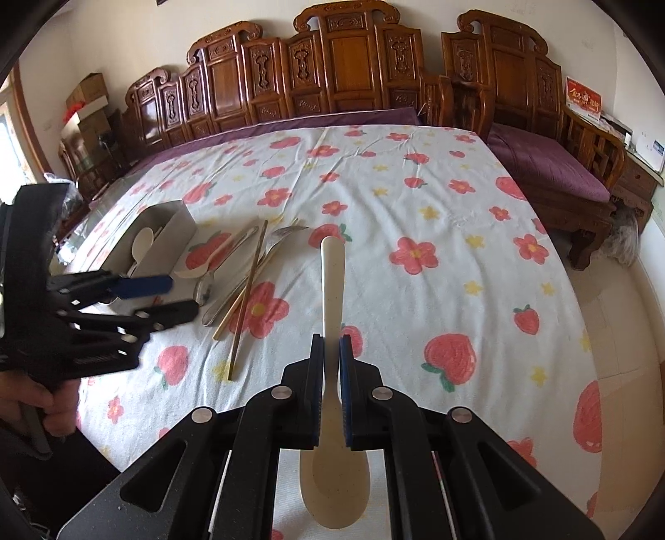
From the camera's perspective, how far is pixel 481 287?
0.238m

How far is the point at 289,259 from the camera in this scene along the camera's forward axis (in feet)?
0.985

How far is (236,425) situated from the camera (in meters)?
0.070

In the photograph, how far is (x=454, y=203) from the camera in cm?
33.0

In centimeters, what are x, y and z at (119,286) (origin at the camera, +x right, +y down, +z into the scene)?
(-17.2, 0.5, 15.6)

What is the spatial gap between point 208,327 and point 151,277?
0.090 metres

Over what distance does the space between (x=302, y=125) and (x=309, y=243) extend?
929 mm

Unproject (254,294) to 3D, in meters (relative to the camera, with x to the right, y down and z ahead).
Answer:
(-0.085, 0.016, 0.274)

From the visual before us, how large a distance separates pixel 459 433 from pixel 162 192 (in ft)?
2.364

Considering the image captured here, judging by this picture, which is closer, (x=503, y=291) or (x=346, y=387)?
(x=346, y=387)

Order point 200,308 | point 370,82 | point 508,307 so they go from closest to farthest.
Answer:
point 508,307, point 200,308, point 370,82

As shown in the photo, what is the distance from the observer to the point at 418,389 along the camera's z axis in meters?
0.187

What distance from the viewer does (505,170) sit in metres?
0.385

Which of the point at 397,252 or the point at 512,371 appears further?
the point at 397,252

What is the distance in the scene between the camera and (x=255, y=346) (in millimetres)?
233

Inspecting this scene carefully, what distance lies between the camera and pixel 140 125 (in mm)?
1236

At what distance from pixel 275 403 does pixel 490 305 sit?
0.766 ft

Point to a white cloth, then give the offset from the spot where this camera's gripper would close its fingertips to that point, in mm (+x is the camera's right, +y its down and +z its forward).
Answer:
(415, 200), offset (121, -152, 214)
